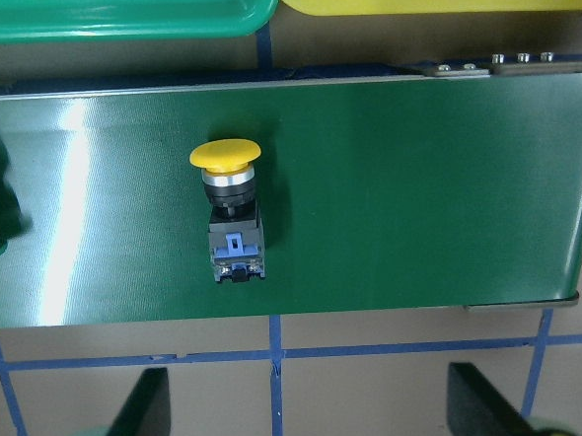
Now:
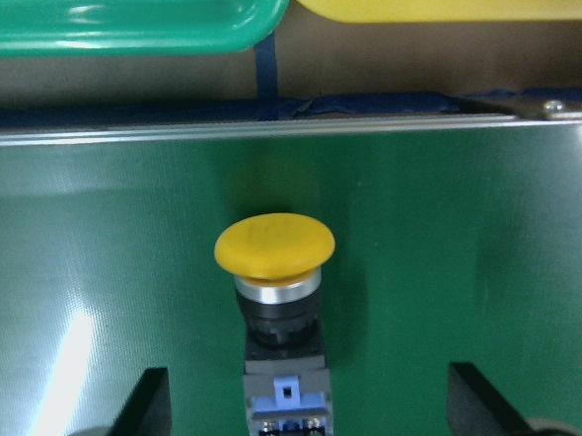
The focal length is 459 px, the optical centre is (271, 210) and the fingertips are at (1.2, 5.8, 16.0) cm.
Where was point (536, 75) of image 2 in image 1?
[452, 51]
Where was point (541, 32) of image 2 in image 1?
[453, 20]
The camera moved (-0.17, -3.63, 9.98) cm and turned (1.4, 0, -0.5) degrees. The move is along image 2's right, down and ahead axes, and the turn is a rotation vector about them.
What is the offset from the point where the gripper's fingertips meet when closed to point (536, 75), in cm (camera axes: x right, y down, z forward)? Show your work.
Match in image 1: (452, 51)
Lens distortion: small
With the camera's turn undone = (452, 51) rotated by (-1.4, 0, 0.5) degrees = (452, 65)
Shift in x = 452 - 536 = -84 px
Pixels from centre = 452 - 271 = 181 px
Depth = (focal length · move right - pixels from centre · move ahead) / shift = (459 · (-0.17) - 181 · 9.98) / (-84) = (-78.03 - 1806.38) / (-84) = -1884.41 / (-84) = 22.4 cm
Right of the camera = (x - centre x) · depth / focal length = (536 - 271) · 22.4 / 459 = 12.9 cm
Down from the camera = (y - centre y) · depth / focal length = (75 - 210) · 22.4 / 459 = -6.6 cm
Offset = (right, down, depth) - fingertips = (12.9, -6.6, 22.4) - (1.2, 5.8, 16.0) = (11.7, -12.4, 6.4) cm
Between the fingers? no
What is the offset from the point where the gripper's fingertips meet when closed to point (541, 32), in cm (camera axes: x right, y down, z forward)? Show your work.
Match in image 1: (453, 20)
Lens distortion: small
With the camera's turn undone = (453, 20) rotated by (-1.4, 0, 0.5) degrees = (453, 35)
Shift in x = 453 - 541 = -88 px
Pixels from centre = 453 - 271 = 182 px
Depth = (focal length · move right - pixels from centre · move ahead) / shift = (459 · (-0.17) - 182 · 9.98) / (-88) = (-78.03 - 1816.36) / (-88) = -1894.39 / (-88) = 21.5 cm
Right of the camera = (x - centre x) · depth / focal length = (541 - 271) · 21.5 / 459 = 12.6 cm
Down from the camera = (y - centre y) · depth / focal length = (32 - 210) · 21.5 / 459 = -8.3 cm
Offset = (right, down, depth) - fingertips = (12.6, -8.3, 21.5) - (1.2, 5.8, 16.0) = (11.4, -14.1, 5.5) cm
Between the fingers? no
